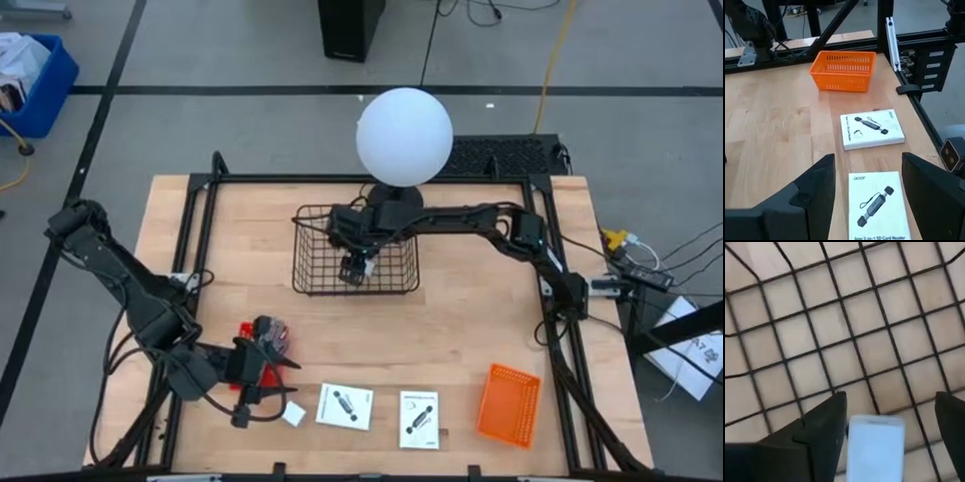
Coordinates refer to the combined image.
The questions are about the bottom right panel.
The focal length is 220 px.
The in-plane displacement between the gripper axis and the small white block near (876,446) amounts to 1 centimetre to the left and 3 centimetres down.
